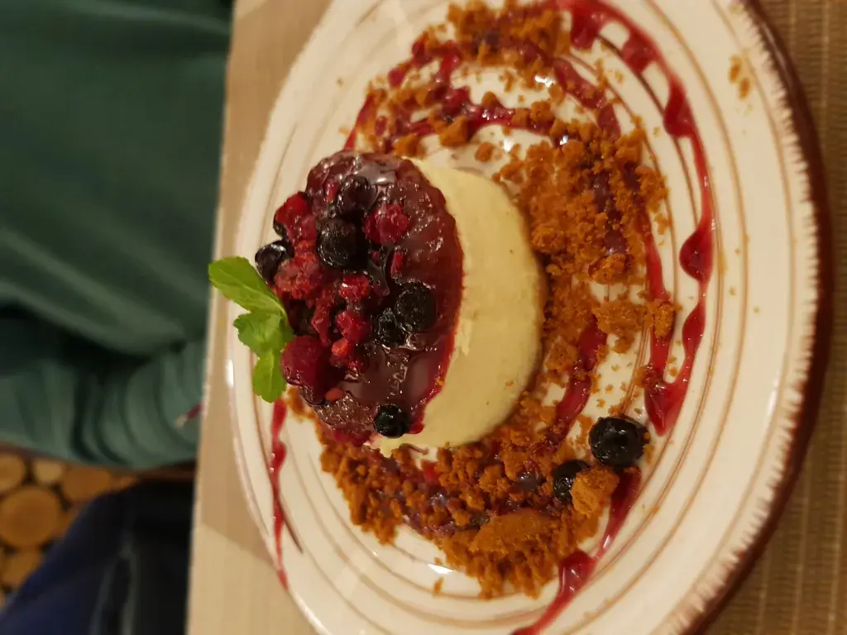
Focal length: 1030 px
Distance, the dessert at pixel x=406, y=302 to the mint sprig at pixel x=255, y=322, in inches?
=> approx. 1.9 inches
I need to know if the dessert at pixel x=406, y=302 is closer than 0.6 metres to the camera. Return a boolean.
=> true
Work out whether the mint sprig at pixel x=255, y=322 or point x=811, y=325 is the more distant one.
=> the mint sprig at pixel x=255, y=322
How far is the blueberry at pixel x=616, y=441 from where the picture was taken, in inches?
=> approx. 9.2 inches
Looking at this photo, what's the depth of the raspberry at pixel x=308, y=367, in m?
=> approx. 0.256 metres
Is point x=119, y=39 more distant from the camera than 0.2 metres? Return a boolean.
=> true
